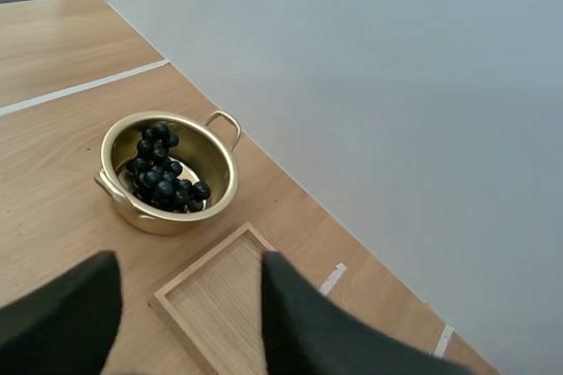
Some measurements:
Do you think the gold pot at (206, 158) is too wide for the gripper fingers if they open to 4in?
yes
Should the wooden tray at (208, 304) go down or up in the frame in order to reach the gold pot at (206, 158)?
up
